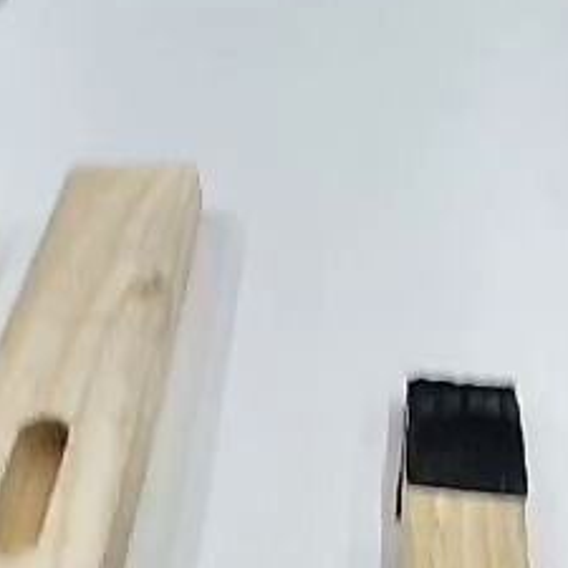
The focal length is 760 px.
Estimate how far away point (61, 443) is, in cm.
16.8
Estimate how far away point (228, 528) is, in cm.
17.3
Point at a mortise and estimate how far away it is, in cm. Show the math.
Position in the image: (18, 516)
Endpoints: (4, 553), (49, 419)
Size in the image = √((49 − 4)² + (553 − 419)²) = 141 px
True size ≈ 3.1 cm
Depth = focal length × true size / size in the image = 760 × 3.1 / 141 = 16.7 cm
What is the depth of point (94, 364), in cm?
17.7
